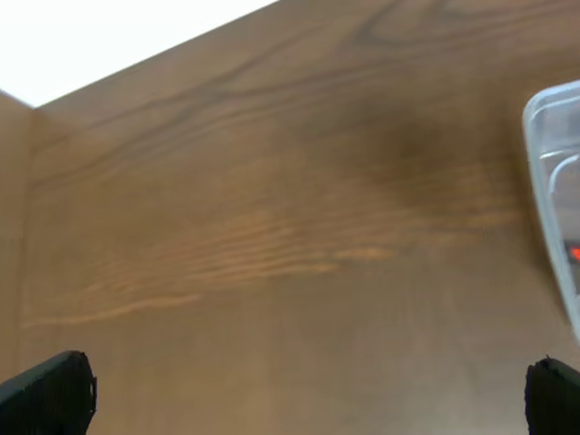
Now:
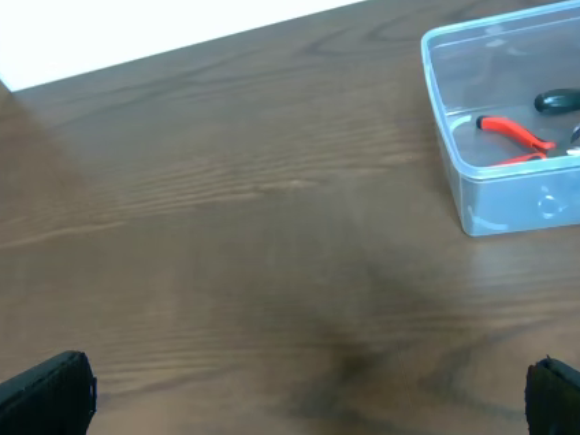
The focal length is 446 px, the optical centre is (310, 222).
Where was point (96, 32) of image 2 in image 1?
[103, 38]
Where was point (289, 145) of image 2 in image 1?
[357, 195]
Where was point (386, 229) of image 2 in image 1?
[483, 319]
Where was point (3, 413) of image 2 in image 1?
on the gripper
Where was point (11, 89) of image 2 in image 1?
[33, 106]
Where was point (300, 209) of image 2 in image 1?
[383, 289]
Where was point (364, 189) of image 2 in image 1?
[453, 263]
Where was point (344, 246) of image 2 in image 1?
[437, 340]
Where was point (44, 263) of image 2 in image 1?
[137, 341]
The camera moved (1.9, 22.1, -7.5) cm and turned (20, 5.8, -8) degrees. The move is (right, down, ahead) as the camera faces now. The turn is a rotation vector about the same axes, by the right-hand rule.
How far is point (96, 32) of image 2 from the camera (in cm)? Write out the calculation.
Same point in image 1: (103, 38)
Lens distortion: small
Corrected for the turn = (103, 38) rotated by (-20, -5.8, 8) degrees = (83, 170)
Disparity in y = 170 - 32 = 138 px
Pixels from centre = 170 - 222 = -52 px
Depth = (focal length · move down - pixels from centre · move ahead) / disparity = (446 · 22.1 - (-52) · (-7.5)) / 138 = (9856.6 - 390) / 138 = 9466.6 / 138 = 68.6 cm
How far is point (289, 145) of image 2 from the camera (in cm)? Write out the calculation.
Same point in image 1: (357, 195)
Lens distortion: small
Corrected for the turn = (357, 195) rotated by (-20, -5.8, 8) degrees = (305, 358)
Disparity in y = 358 - 145 = 213 px
Pixels from centre = 358 - 222 = 136 px
Depth = (focal length · move down - pixels from centre · move ahead) / disparity = (446 · 22.1 - 136 · (-7.5)) / 213 = (9856.6 - (-1020)) / 213 = 10876.6 / 213 = 51.1 cm
